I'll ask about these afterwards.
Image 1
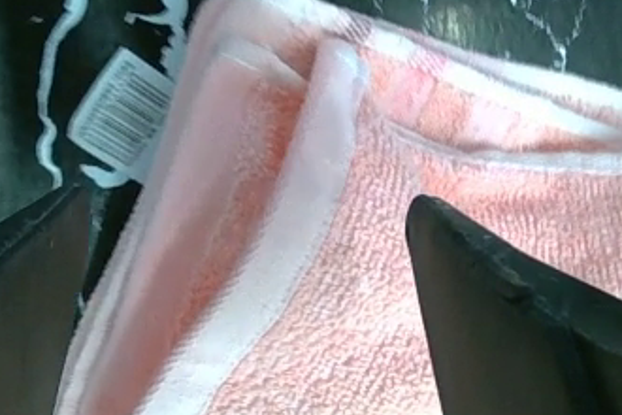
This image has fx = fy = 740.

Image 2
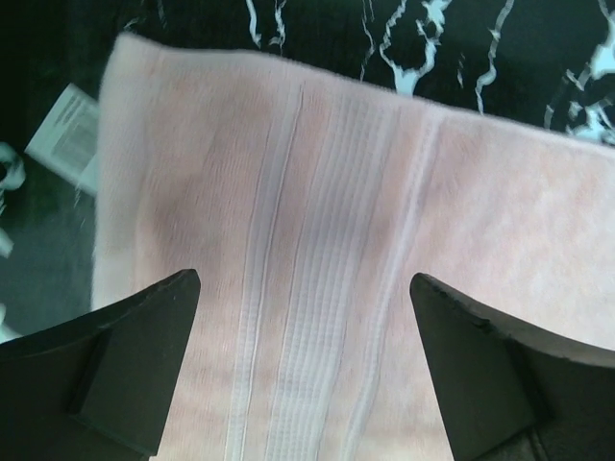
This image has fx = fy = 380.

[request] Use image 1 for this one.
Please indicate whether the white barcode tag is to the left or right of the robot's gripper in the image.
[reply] left
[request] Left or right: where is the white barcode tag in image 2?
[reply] left
